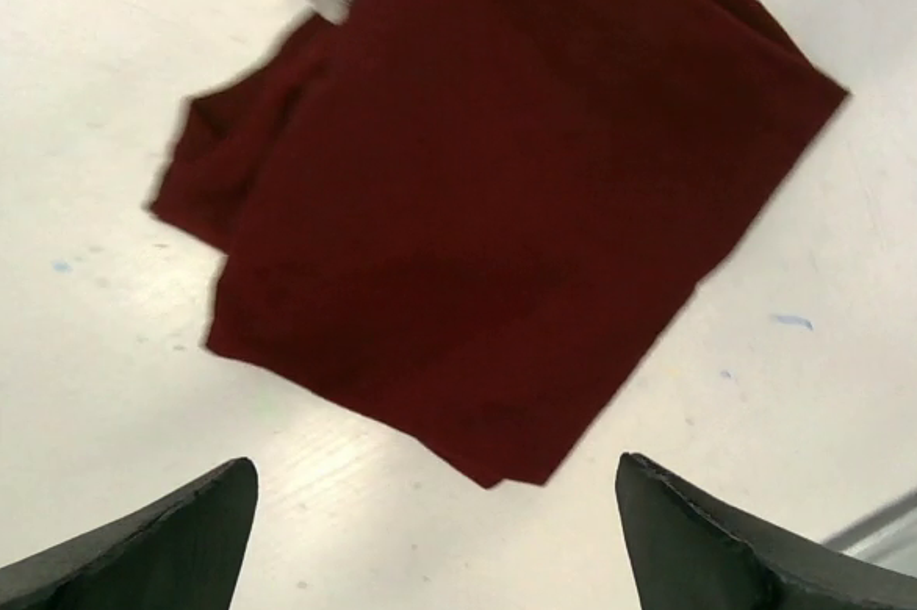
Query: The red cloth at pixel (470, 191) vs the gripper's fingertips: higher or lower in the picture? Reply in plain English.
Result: The red cloth at pixel (470, 191) is higher in the picture.
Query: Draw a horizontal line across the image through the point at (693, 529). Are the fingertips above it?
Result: Yes.
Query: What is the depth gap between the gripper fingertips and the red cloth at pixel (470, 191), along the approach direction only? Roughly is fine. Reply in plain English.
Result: The approach-axis offset between the TCP and the red cloth at pixel (470, 191) is 7 in.
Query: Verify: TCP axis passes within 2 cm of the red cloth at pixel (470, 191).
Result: No.
